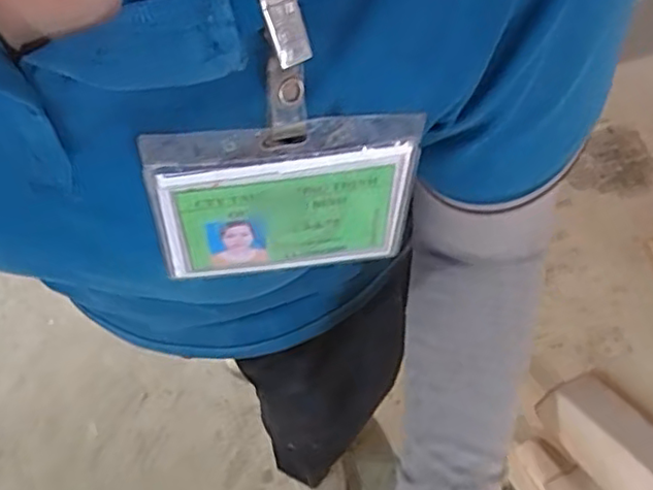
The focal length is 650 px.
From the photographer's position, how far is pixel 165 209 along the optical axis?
243 millimetres

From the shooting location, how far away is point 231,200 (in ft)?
0.803

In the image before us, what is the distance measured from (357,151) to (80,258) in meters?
0.136

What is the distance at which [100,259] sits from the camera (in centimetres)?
28.3

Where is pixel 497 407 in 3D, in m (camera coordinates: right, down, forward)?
(0.088, 0.084, 0.343)

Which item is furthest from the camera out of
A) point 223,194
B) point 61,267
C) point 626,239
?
point 626,239

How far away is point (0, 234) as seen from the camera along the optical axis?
0.282 metres

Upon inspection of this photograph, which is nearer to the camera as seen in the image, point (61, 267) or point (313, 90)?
point (313, 90)

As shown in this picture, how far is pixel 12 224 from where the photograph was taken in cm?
27.8

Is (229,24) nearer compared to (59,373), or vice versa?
(229,24)

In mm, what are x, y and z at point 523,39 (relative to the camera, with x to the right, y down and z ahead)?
(62, -64, 208)

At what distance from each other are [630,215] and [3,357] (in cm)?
141.1

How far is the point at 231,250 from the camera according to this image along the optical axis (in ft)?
0.878

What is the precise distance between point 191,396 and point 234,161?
1193mm

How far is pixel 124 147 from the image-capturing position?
25.1 centimetres

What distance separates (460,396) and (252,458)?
103.9 cm

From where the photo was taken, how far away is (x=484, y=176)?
0.954 ft

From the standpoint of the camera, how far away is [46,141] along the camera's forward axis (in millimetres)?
252

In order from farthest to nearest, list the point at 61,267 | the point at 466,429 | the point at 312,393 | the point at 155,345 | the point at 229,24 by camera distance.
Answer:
the point at 312,393
the point at 155,345
the point at 466,429
the point at 61,267
the point at 229,24

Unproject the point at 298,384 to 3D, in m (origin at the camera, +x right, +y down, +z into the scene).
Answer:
(-0.024, 0.118, 0.557)

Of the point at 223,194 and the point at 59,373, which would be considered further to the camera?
the point at 59,373

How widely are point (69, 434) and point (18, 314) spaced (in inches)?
11.07

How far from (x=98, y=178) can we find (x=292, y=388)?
0.342 metres
